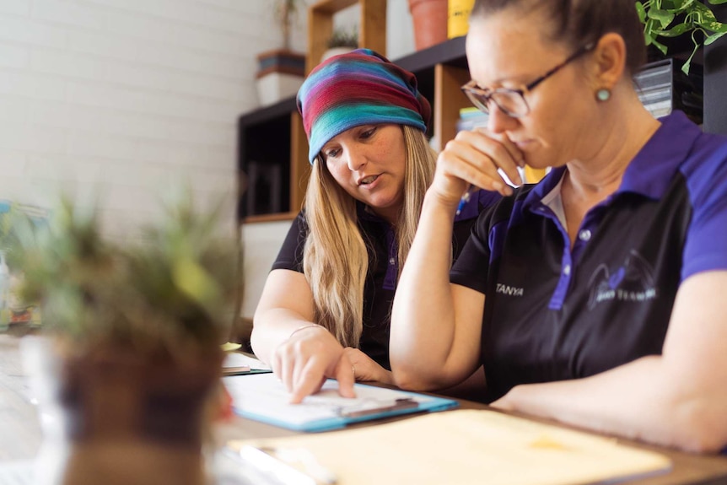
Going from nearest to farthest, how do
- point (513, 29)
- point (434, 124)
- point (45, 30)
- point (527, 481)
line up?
point (527, 481) → point (513, 29) → point (434, 124) → point (45, 30)

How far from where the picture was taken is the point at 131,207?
2.95 m

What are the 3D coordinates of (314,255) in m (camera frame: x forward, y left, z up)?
(1.58, 0.11, -0.03)

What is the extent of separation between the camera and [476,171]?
1.07 m

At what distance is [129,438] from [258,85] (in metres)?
3.05

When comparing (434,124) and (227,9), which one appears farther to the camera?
(227,9)

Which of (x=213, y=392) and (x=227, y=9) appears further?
(x=227, y=9)

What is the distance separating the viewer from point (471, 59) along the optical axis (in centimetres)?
100

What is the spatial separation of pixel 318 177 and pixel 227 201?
118cm

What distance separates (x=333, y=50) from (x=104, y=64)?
100cm

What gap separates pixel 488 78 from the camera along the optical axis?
3.18 feet

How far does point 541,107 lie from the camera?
940mm

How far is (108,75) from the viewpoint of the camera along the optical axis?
2.99 meters

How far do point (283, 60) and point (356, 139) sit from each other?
1837mm

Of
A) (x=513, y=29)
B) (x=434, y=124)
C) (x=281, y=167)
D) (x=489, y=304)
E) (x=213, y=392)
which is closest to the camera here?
(x=213, y=392)

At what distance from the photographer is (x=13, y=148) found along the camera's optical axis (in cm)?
277

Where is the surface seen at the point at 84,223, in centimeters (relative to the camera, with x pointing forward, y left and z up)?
(44, 18, 1)

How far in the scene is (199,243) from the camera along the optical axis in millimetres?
430

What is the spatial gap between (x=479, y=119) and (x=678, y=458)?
159 cm

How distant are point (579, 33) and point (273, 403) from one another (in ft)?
2.10

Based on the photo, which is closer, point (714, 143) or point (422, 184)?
point (714, 143)

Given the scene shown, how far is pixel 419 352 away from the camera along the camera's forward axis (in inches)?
43.6

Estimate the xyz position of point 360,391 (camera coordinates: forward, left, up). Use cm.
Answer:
(100, 0, -22)
